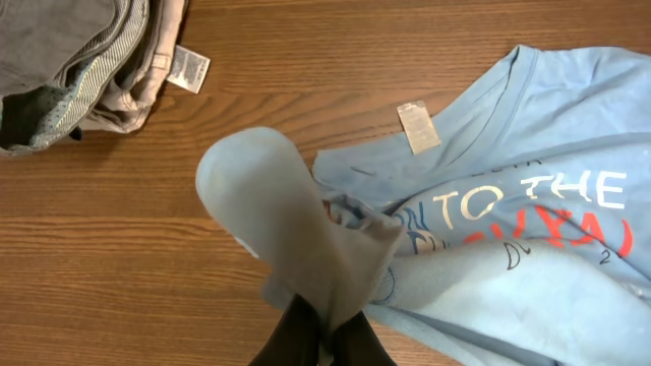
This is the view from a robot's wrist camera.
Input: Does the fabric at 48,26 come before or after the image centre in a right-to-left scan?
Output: After.
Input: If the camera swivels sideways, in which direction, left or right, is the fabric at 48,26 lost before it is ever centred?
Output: Right.
